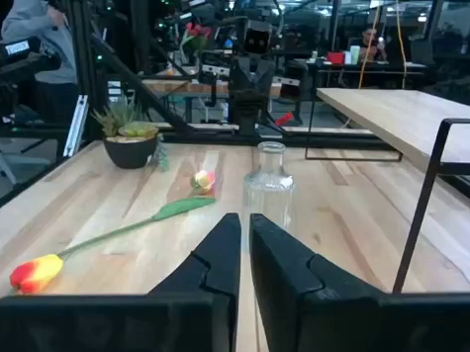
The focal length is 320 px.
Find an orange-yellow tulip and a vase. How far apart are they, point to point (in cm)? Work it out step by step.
Orange-yellow tulip: pixel (35, 273), depth ≈ 32.1 cm
Vase: pixel (269, 186), depth ≈ 33.5 cm
Gap in the image plane ≈ 25.3 cm
Depth gap = 33.5 − 32.1 = 1.4 cm
Distance = √(gap in the image plane² + depth gap²) = √(25.3² + 1.4²) = 25.3 cm
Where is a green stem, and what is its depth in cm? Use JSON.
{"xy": [109, 235], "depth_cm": 40.2}
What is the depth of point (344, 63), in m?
3.71
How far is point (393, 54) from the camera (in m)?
3.88
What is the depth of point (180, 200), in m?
0.49
